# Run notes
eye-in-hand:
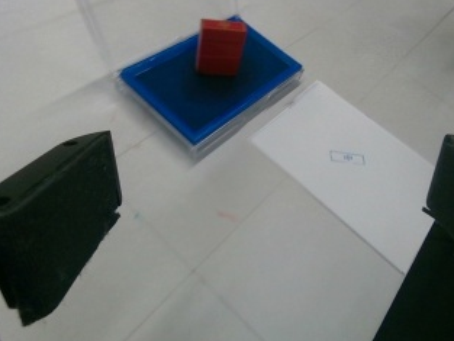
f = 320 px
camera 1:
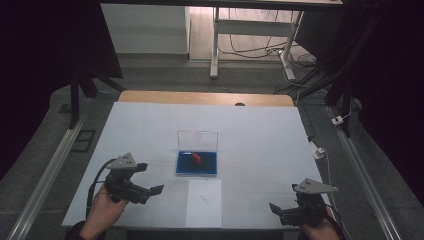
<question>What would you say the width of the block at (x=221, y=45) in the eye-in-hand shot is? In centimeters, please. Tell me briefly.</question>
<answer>The breadth of the block at (x=221, y=45) in the eye-in-hand shot is about 3.4 cm.</answer>
